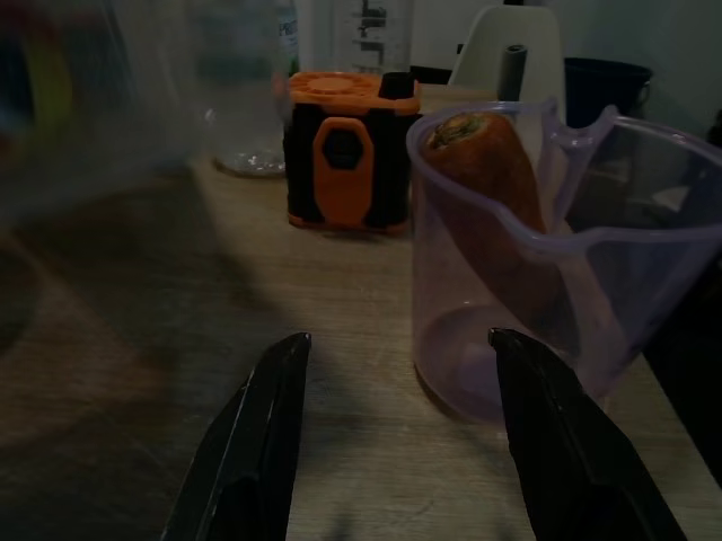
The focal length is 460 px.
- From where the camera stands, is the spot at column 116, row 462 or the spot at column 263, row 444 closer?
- Between the spot at column 116, row 462 and the spot at column 263, row 444, the one more in the foreground is the spot at column 263, row 444.
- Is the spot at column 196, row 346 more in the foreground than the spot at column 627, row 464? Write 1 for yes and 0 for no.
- 0
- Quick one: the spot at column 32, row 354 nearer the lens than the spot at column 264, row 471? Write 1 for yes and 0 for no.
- 0
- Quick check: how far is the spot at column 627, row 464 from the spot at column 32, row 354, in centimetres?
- The segment joining the spot at column 627, row 464 and the spot at column 32, row 354 has a length of 25.3cm.
